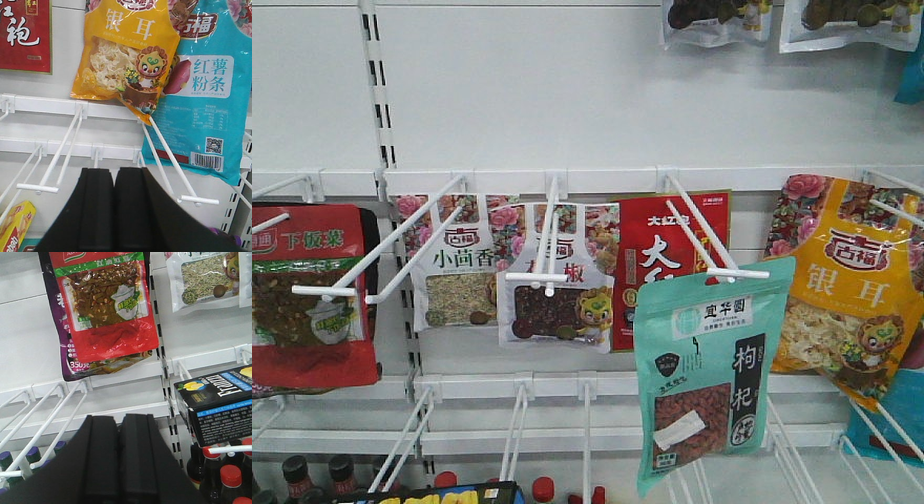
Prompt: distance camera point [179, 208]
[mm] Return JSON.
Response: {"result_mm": 88}

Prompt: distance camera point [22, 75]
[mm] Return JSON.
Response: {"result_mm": 523}

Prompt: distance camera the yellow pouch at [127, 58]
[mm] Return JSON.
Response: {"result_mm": 455}

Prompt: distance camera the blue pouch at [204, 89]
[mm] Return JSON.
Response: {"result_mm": 456}

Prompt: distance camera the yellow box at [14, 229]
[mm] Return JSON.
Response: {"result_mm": 555}

